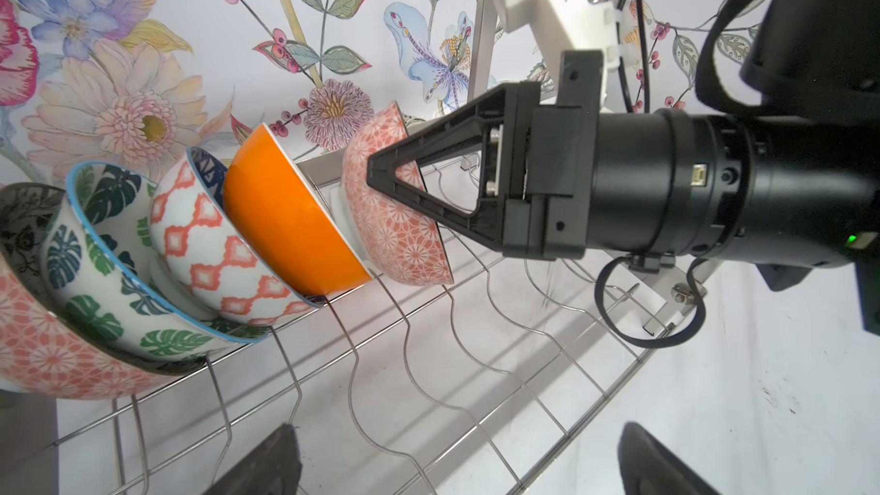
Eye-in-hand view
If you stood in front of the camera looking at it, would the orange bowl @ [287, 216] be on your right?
yes
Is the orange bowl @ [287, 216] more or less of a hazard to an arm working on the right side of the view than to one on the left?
less
